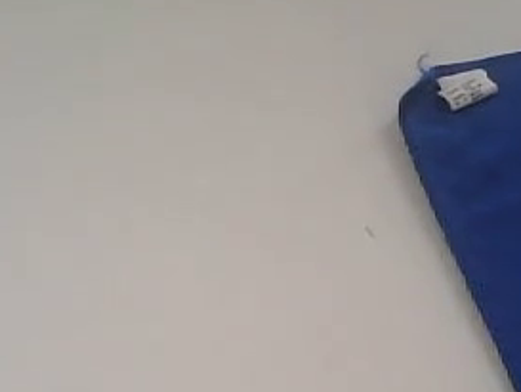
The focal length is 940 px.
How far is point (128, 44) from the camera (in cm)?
46.9
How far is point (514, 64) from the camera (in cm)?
47.0
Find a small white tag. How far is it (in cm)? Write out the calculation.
Position in the image: (462, 88)
Edges: (442, 95), (494, 83)
Size in the image = √((494 − 442)² + (95 − 83)²) = 53 px
Actual size ≈ 2.7 cm
Distance from the camera = focal length × actual size ÷ size in the image = 940 × 2.7 ÷ 53 = 47.9 cm
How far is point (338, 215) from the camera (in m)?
0.424
